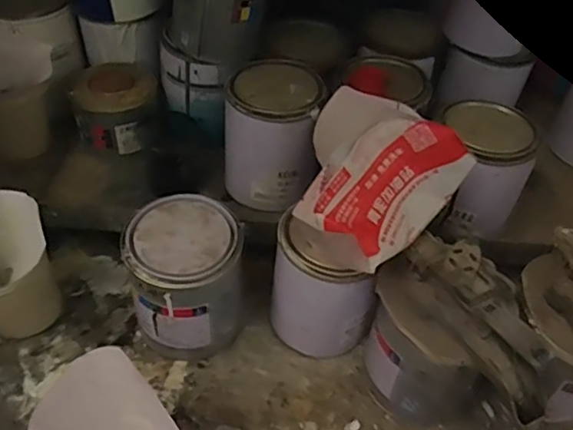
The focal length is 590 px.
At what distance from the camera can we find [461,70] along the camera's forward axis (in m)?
0.730

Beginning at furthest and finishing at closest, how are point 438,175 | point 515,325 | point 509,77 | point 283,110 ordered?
1. point 509,77
2. point 283,110
3. point 438,175
4. point 515,325

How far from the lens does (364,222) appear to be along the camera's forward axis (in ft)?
1.581

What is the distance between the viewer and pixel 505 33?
694 mm

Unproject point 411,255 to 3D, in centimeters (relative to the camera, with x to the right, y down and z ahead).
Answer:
(10.6, 3.4, 50.0)

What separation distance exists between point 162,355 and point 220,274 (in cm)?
14.1

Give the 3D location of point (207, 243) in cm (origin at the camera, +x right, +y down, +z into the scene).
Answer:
(-7.2, 2.6, 53.6)

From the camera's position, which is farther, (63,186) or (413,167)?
(63,186)

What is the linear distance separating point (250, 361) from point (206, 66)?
1.049ft

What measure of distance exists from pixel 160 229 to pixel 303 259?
131 millimetres

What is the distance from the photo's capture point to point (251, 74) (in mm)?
622

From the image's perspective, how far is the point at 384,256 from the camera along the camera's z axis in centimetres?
46.3

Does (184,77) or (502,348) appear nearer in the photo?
(502,348)

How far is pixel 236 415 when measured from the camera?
558 mm

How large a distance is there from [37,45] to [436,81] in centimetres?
48.8

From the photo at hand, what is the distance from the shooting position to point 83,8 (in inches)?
26.67

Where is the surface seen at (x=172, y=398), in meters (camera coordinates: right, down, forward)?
(-0.110, 0.176, 0.565)

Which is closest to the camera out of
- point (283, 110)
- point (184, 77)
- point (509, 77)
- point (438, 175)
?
point (438, 175)

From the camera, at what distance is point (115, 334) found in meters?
0.602

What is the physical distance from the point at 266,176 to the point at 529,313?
29.0 cm

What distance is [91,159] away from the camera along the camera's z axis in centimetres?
67.0

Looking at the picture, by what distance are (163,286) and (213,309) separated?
0.212ft

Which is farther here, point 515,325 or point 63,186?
point 63,186
